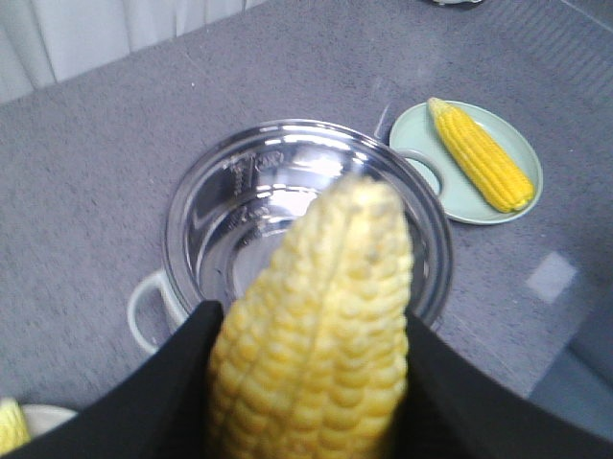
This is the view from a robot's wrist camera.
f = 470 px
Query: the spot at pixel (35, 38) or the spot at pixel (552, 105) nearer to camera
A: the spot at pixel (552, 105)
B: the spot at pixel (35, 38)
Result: B
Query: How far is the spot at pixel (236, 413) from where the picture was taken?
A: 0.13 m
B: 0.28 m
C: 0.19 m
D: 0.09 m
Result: D
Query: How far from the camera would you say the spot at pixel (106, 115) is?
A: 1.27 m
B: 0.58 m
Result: B
